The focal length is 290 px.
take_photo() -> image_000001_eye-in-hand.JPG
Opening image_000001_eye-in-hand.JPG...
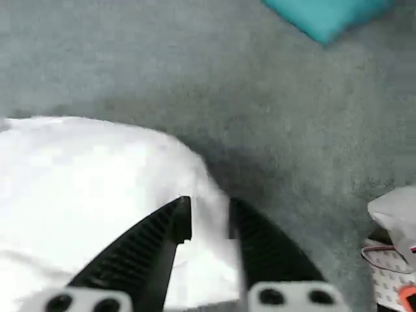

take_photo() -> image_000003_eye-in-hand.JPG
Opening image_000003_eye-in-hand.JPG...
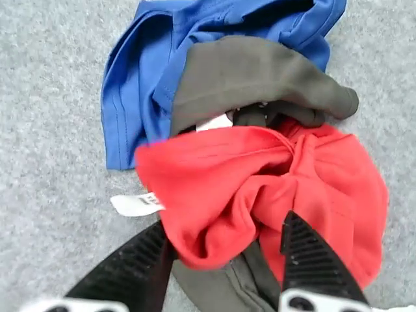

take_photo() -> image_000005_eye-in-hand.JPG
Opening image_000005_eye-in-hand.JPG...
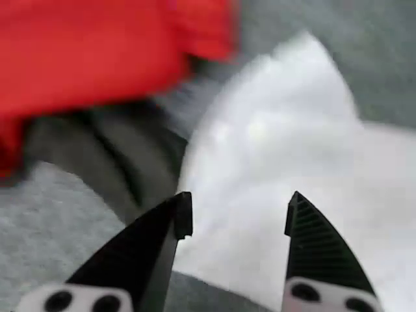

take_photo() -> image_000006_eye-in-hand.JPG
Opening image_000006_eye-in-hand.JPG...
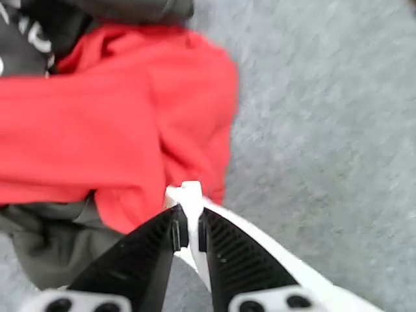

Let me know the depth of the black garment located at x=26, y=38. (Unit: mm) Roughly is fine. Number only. 160
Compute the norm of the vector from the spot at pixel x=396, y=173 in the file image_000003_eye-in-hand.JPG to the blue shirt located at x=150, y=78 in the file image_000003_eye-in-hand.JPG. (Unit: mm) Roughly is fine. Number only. 231
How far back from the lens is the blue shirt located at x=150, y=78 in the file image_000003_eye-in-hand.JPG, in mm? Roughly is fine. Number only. 220
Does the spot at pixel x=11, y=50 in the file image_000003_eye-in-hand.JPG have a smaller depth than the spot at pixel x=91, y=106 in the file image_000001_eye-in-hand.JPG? yes
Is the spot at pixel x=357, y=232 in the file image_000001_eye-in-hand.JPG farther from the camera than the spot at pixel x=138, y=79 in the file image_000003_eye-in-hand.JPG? yes
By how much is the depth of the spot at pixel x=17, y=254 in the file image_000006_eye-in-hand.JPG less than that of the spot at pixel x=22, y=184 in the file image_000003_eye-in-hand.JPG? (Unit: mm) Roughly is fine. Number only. 84
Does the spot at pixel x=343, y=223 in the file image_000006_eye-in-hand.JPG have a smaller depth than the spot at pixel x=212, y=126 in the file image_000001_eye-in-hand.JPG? yes
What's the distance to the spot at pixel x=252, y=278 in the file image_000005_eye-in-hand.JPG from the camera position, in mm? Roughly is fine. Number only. 229
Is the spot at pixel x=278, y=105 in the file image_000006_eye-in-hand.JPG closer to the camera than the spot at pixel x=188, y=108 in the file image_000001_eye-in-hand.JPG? yes
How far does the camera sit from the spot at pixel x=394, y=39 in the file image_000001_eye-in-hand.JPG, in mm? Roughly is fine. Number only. 322
